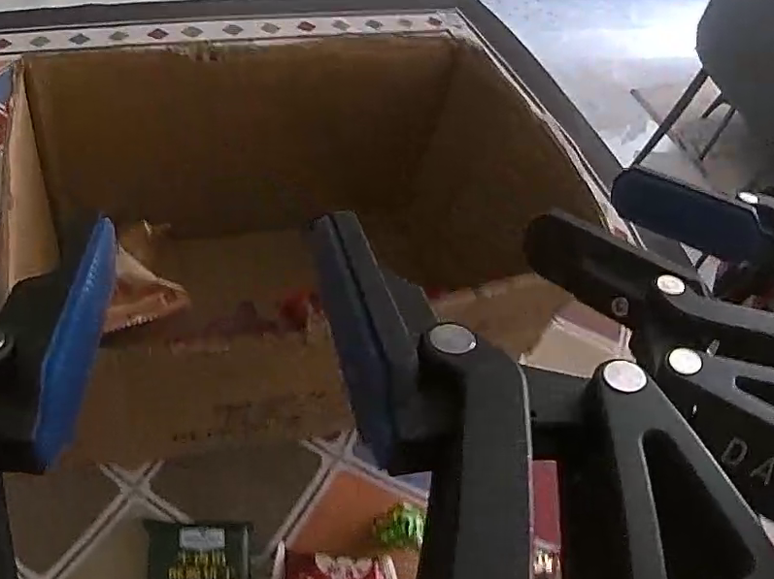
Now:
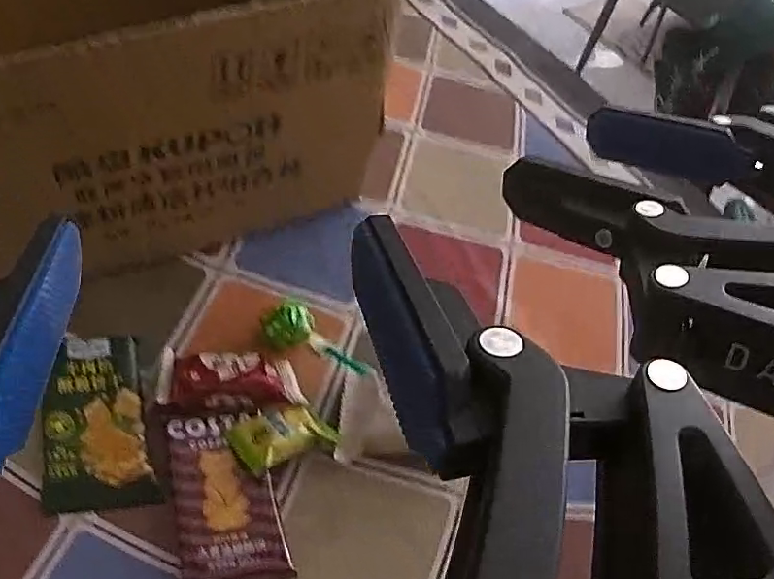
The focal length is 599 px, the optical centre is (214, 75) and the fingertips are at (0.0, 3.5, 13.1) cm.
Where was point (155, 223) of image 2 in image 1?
[274, 397]
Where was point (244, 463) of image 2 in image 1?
out of view
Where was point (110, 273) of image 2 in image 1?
[227, 450]
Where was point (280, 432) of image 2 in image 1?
out of view
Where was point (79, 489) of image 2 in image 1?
out of view
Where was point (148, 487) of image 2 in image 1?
out of view
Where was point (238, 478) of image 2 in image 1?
out of view
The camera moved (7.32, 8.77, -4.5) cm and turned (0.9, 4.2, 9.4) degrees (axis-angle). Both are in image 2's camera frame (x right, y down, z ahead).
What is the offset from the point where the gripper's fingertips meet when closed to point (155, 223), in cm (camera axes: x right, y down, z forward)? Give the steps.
Same point in image 1: (274, 397)
Lens distortion: too large to triangulate
Depth ≈ 28.5 cm
Right of the camera ≈ -2.9 cm
Down from the camera ≈ 7.2 cm
From the fingertips = (right, down, depth) − fingertips = (-2.9, 7.2, 28.5) − (0.0, 3.5, 13.1) = (-2.9, 3.7, 15.4) cm
Between the fingers? no
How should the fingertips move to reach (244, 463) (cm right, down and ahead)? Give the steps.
Same point in image 1: out of view, so can't triangulate
Depth ≈ 21.3 cm
Right of the camera ≈ 1.2 cm
Down from the camera ≈ 16.3 cm
From the fingertips = (right, down, depth) − fingertips = (1.2, 16.3, 21.3) − (0.0, 3.5, 13.1) = (1.2, 12.8, 8.2) cm
Between the fingers? no
